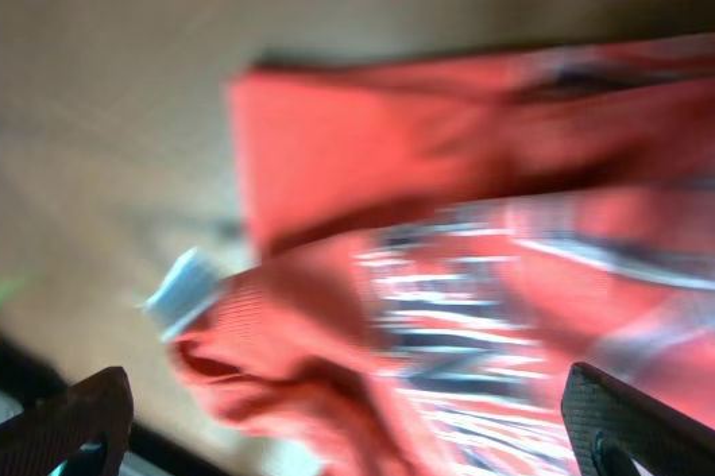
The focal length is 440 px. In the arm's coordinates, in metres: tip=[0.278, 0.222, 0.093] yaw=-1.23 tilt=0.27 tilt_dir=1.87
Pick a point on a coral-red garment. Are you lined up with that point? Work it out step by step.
Coral-red garment: at (580, 161)
Spot straight below the gripper: (393, 271)
Error right in the picture ≈ 0.056 m
Error up in the picture ≈ 0.038 m
Picture right, in the arm's axes = (cos(yaw), sin(yaw)) = (cos(-1.23), sin(-1.23)) = (0.334, -0.942)
Picture up, in the arm's axes = (-sin(yaw), cos(yaw)) = (0.942, 0.334)
Move = error right × picture right + error up × picture up = 0.056 × (0.334, -0.942) + 0.038 × (0.942, 0.334) = (0.054, -0.040) m
Goal = tip + move = (0.278, 0.222) + (0.054, -0.040) = (0.332, 0.182) m
Length of the move = √(0.054² + (-0.040)²) = 0.067 m
Lined up (within 0.02 m)? 0.067 ≥ 0.02, so no
